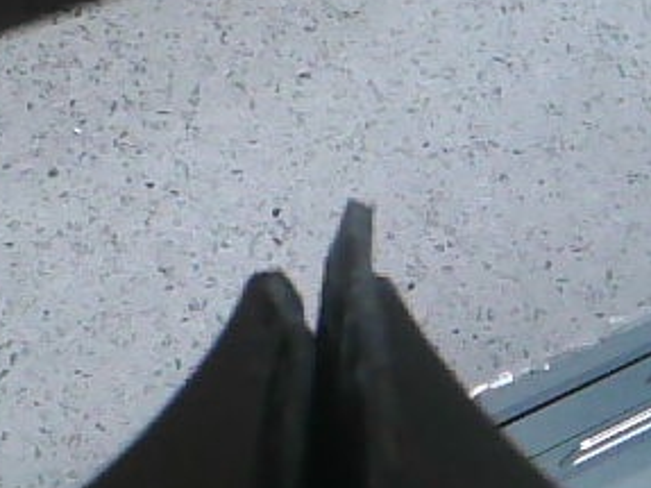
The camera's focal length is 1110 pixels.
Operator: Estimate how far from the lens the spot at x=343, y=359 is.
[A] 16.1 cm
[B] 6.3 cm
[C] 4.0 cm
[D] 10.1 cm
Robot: [D]
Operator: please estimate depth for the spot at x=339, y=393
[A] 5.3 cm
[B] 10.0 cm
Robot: [B]
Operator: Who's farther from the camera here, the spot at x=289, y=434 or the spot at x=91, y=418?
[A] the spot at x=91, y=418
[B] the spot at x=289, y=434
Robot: [A]
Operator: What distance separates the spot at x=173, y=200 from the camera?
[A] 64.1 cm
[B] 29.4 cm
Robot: [B]
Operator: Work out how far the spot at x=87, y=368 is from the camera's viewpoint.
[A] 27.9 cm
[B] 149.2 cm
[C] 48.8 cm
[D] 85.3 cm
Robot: [A]
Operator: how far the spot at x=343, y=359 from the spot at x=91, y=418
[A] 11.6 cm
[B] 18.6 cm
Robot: [B]
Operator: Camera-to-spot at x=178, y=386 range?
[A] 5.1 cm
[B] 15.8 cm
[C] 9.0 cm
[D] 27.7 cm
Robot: [D]
